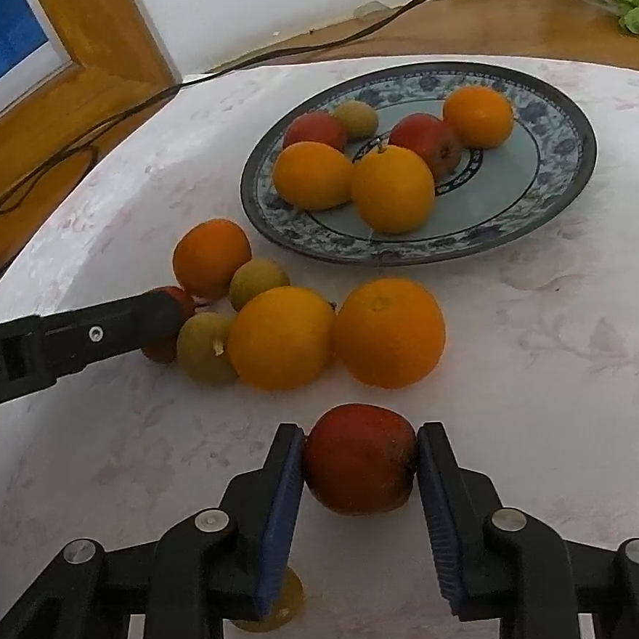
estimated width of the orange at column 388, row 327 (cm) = 3.5
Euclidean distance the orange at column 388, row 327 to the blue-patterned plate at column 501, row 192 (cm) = 9.6
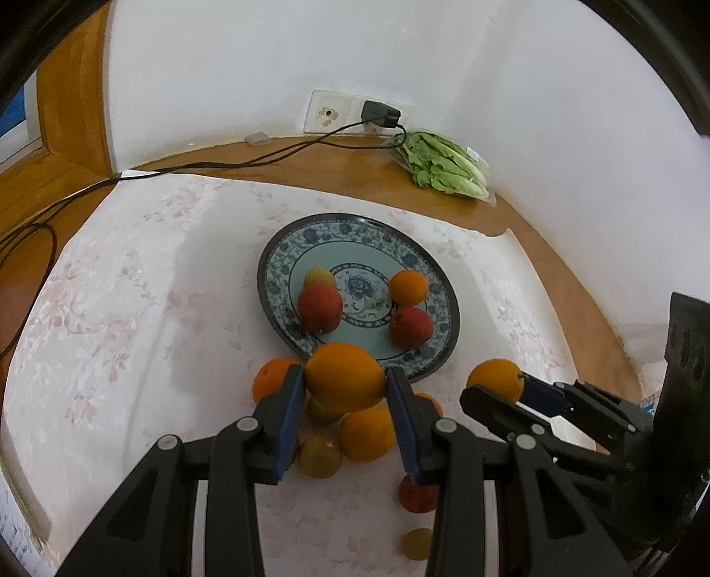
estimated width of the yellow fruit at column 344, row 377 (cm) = 3.4
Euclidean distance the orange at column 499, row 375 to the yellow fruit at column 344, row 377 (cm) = 8.5
